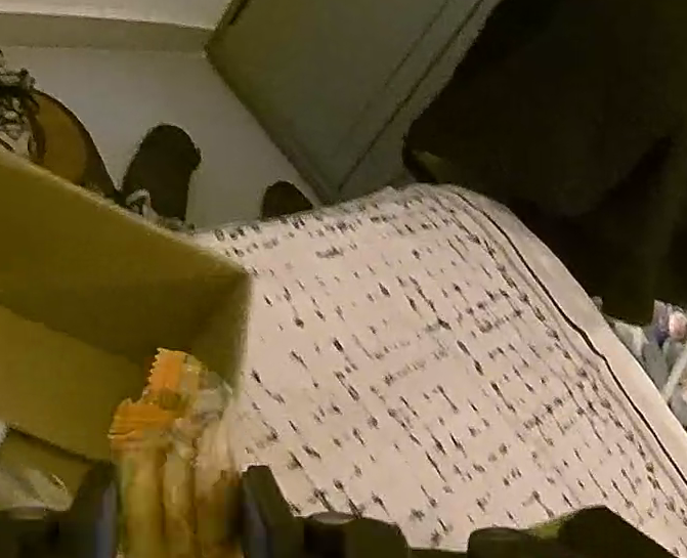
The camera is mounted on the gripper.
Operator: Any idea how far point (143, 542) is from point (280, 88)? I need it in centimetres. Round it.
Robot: The actual distance between point (143, 542) and point (280, 88) is close to 157 centimetres.
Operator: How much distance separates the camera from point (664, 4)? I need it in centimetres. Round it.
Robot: Measured from the camera, point (664, 4) is 71 centimetres away.
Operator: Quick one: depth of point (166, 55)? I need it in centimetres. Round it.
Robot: The depth of point (166, 55) is 161 centimetres.
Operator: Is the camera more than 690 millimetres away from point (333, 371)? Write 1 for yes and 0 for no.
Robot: 0
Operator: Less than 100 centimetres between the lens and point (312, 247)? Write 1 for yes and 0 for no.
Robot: 1
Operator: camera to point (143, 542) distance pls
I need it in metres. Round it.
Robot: Seen from the camera, point (143, 542) lies at a depth of 0.12 metres.
